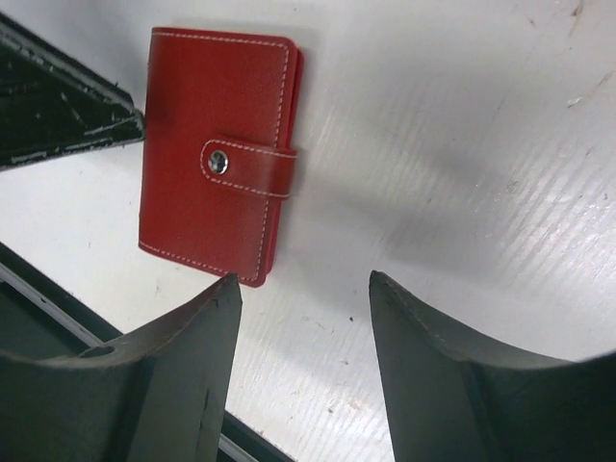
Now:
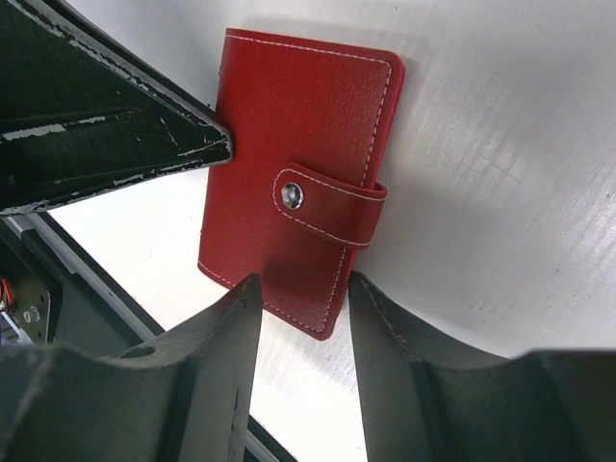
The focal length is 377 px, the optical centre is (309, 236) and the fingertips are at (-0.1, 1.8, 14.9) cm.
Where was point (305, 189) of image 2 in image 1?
[229, 155]
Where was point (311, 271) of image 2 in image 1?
[242, 225]
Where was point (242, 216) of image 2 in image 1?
[175, 189]
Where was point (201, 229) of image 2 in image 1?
[139, 210]
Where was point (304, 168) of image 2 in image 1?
[226, 138]
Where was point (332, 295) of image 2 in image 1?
[261, 244]
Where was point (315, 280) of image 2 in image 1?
[246, 234]
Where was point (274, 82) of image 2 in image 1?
[195, 69]
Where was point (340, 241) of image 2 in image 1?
[263, 194]
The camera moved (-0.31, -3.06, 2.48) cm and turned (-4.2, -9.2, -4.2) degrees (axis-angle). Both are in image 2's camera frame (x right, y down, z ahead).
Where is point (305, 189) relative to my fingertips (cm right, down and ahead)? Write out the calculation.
In image 1: (229, 155)
Lens distortion: small
With the camera's turn undone = (229, 155) rotated by (4.2, 9.2, 4.2) degrees = (297, 124)
Shift in y = 124 - 189 = -65 px
Pixels from centre = 124 - 236 = -112 px
Depth = (focal length * move down - pixels from centre * move ahead) / shift = (377 * (-3.06) - (-112) * 2.48) / (-65) = (-1153.62 - (-277.76)) / (-65) = -875.86 / (-65) = 13.5 cm
Right of the camera = (x - centre x) * depth / focal length = (305 - 309) * 13.5 / 377 = -0.1 cm
Down from the camera = (y - centre y) * depth / focal length = (189 - 236) * 13.5 / 377 = -1.7 cm
Offset = (right, down, depth) - fingertips = (-0.1, -1.7, 13.5) - (-0.1, 1.8, 14.9) = (0.0, -3.5, -1.4) cm
Between the fingers? no
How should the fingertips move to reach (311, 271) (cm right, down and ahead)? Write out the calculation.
In image 1: (242, 225)
Lens distortion: small
With the camera's turn undone = (242, 225) rotated by (4.2, 9.2, 4.2) degrees = (305, 195)
Shift in y = 195 - 271 = -76 px
Pixels from centre = 195 - 236 = -41 px
Depth = (focal length * move down - pixels from centre * move ahead) / shift = (377 * (-3.06) - (-41) * 2.48) / (-76) = (-1153.62 - (-101.68)) / (-76) = -1051.94 / (-76) = 13.8 cm
Right of the camera = (x - centre x) * depth / focal length = (311 - 309) * 13.8 / 377 = 0.1 cm
Down from the camera = (y - centre y) * depth / focal length = (271 - 236) * 13.8 / 377 = 1.3 cm
Offset = (right, down, depth) - fingertips = (0.1, 1.3, 13.8) - (-0.1, 1.8, 14.9) = (0.2, -0.5, -1.1) cm
Between the fingers? maybe
